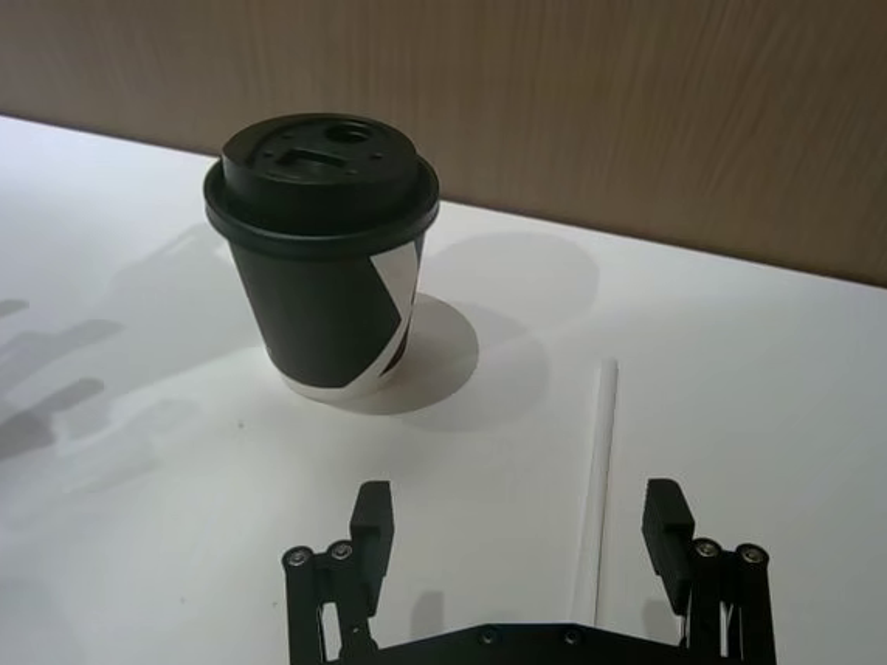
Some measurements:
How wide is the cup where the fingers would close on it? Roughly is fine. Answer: 3 in
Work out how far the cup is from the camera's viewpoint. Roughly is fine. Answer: 8 in
